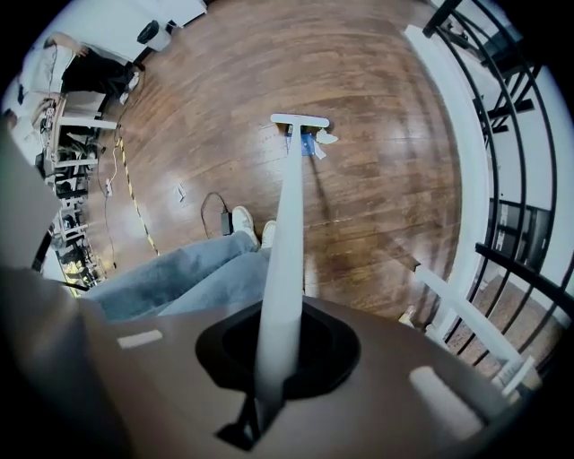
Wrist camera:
depth reading for the spot at pixel [378, 288] (cm) ... 67.0
the spot at pixel [326, 245]/the spot at pixel [324, 167] farther from lens ... spot at pixel [326, 245]
measured depth of the spot at pixel [287, 115] (cm) ... 45.5
depth to the spot at pixel [391, 144] (cm) ... 48.0
the spot at pixel [239, 131] z-depth (cm) ... 56.9
3D distance between the spot at pixel [239, 131] and the spot at pixel [331, 194] (cm) ... 54.5
